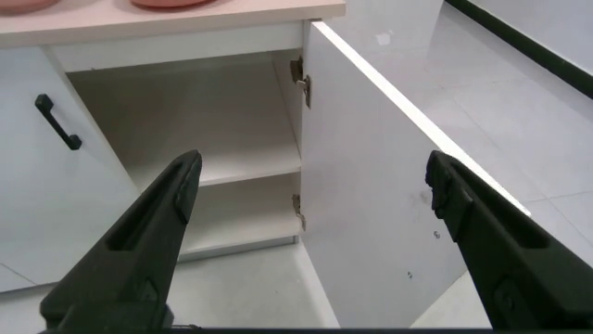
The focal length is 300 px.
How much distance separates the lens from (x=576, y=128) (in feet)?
4.361

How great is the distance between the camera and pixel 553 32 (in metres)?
1.505

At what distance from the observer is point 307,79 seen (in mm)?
496

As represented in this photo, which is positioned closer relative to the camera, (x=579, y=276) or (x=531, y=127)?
(x=579, y=276)

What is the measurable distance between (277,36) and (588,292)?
45.3 centimetres

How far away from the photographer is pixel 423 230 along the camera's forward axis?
307mm

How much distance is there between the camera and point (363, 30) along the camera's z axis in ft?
3.597

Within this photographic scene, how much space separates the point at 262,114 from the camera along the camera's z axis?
32.06 inches

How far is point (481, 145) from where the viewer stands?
1287 millimetres

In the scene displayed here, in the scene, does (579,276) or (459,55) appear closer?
(579,276)

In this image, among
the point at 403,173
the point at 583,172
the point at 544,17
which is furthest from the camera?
the point at 544,17

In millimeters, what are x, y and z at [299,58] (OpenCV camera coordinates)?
(10, -192, 528)

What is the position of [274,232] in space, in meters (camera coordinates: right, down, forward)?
(-0.057, 0.186, 0.890)

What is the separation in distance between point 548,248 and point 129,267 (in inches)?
4.07

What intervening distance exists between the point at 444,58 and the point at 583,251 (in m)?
1.124

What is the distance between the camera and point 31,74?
1.372 feet

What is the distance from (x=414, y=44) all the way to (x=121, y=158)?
1100 mm

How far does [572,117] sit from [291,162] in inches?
57.65

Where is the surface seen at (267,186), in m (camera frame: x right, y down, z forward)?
(-0.087, 0.055, 0.979)

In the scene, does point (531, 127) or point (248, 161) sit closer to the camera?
point (248, 161)

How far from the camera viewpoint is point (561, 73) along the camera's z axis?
1.540m

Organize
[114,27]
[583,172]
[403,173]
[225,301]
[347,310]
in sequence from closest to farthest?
[403,173], [114,27], [347,310], [225,301], [583,172]

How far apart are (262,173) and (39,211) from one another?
46.8 centimetres
